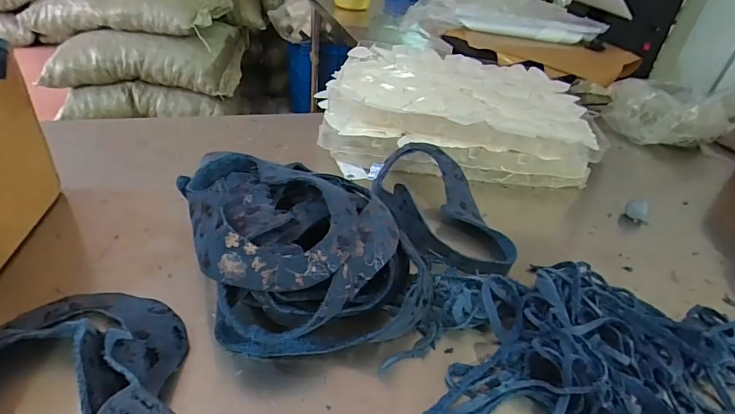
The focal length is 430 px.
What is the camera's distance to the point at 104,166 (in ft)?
2.126

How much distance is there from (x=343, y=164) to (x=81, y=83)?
2152 millimetres

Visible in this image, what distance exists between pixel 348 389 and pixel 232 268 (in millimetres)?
152

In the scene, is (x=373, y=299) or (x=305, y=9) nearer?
(x=373, y=299)

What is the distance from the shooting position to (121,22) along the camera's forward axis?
7.040ft

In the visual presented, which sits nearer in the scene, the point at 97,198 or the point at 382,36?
the point at 97,198

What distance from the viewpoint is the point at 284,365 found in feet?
1.321

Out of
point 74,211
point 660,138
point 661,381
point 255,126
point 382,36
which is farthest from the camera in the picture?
point 382,36

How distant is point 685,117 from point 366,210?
82.3cm

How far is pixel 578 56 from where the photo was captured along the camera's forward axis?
1.163 meters

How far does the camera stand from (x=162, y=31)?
6.972 feet

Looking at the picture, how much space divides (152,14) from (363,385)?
89.05 inches

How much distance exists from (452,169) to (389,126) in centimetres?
13.1

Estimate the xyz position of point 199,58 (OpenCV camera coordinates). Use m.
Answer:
(-0.856, -0.759, 2.172)

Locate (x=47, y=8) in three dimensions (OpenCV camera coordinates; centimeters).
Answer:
(-167.4, -103.8, 222.6)

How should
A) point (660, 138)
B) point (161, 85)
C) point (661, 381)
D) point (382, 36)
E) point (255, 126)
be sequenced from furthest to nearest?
point (161, 85) > point (382, 36) > point (660, 138) > point (255, 126) > point (661, 381)

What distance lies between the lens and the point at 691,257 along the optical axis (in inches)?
24.22

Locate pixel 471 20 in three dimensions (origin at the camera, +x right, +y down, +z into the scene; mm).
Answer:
(288, -514, 1175)

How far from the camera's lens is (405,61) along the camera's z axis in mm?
935

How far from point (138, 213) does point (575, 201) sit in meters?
0.717

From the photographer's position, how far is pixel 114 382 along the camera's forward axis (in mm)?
324

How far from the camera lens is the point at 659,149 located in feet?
3.405

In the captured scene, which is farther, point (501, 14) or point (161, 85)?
point (161, 85)
